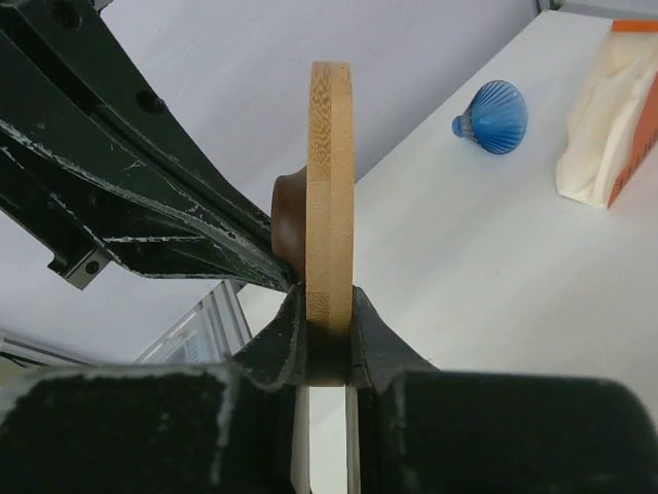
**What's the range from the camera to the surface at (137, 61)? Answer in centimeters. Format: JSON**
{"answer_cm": 49.8}

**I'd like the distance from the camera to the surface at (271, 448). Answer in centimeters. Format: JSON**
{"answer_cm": 4.5}

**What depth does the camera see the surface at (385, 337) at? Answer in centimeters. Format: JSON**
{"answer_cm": 9.5}

